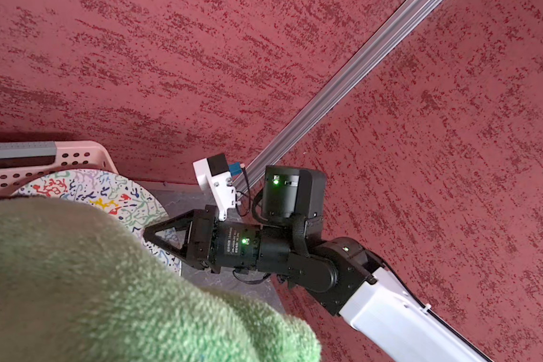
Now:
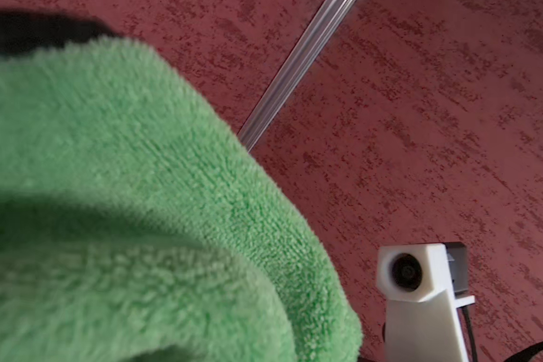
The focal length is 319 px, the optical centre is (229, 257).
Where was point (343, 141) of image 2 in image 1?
[478, 81]
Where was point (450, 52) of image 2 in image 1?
out of view
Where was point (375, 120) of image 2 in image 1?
[529, 57]
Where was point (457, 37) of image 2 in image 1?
out of view
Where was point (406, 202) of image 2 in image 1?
out of view
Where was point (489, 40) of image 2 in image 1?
out of view
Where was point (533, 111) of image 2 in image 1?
out of view
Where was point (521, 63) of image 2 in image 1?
out of view
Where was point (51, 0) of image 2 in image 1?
out of view
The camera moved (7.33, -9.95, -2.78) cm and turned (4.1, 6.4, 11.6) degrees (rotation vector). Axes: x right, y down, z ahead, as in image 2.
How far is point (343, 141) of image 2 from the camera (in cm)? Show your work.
Same point in image 1: (478, 81)
Lens distortion: small, but non-square pixels can throw off triangulation
Estimated depth ≈ 63.5 cm
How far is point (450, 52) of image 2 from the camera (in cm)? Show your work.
Same point in image 1: out of view, so can't triangulate
Estimated depth ≈ 52.3 cm
